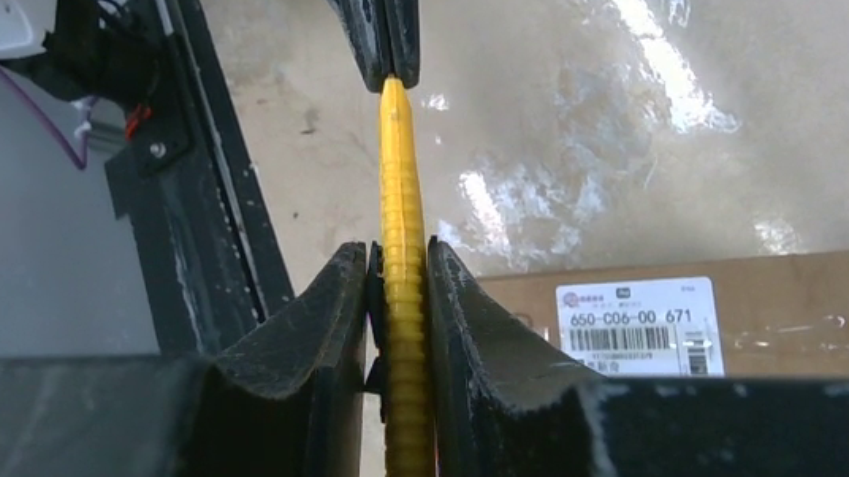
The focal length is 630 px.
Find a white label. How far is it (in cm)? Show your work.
Location: (632, 327)
Endpoints: (560, 336), (717, 325)
Size in pixels = √((717 - 560)² + (336 - 325)²) = 157 px
Physical size ≈ 7.4 cm
Distance from the camera = focal length × physical size / size in pixels = 630 × 7.4 / 157 = 29.7 cm
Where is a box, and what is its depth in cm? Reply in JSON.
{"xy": [805, 312], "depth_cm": 27.6}
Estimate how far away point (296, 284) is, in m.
0.50
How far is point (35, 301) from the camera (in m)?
0.65
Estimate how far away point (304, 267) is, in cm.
49.9
